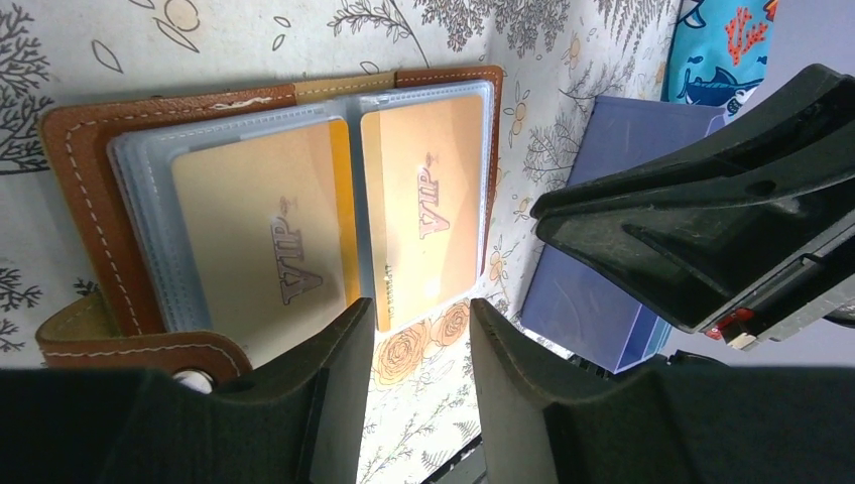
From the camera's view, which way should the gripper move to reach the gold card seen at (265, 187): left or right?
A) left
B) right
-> A
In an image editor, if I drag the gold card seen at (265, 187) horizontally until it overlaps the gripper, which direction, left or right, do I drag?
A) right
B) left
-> A
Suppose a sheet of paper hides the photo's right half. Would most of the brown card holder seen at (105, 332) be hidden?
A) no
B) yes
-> A
